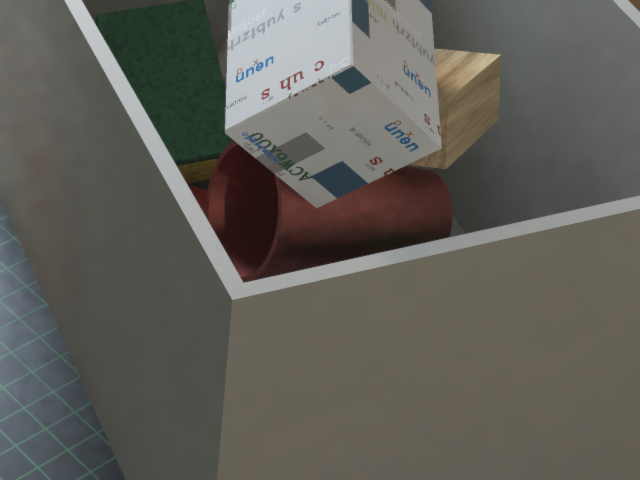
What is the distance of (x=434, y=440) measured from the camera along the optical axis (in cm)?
73.1

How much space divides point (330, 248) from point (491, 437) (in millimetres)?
116

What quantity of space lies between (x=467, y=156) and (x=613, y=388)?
0.25 meters

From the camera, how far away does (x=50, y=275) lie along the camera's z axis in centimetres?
90.4

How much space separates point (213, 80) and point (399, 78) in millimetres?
209

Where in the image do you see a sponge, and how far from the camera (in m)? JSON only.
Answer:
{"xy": [174, 78], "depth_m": 0.913}

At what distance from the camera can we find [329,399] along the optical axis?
68.3cm

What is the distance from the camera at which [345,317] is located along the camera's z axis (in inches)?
25.73

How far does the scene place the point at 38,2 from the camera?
31.78 inches

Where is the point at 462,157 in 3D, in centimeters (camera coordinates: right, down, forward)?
(8.4, -4.9, 98.7)

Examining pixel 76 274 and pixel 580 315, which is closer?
pixel 580 315

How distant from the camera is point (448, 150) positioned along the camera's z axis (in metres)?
0.81

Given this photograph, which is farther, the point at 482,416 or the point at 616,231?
the point at 482,416

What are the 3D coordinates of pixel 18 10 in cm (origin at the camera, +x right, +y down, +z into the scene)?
(-15.3, -11.7, 85.0)

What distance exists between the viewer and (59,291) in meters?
0.89

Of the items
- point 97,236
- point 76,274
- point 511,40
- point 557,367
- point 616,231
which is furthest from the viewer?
point 511,40

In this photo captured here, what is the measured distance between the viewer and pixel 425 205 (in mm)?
815

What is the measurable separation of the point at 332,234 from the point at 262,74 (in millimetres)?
90
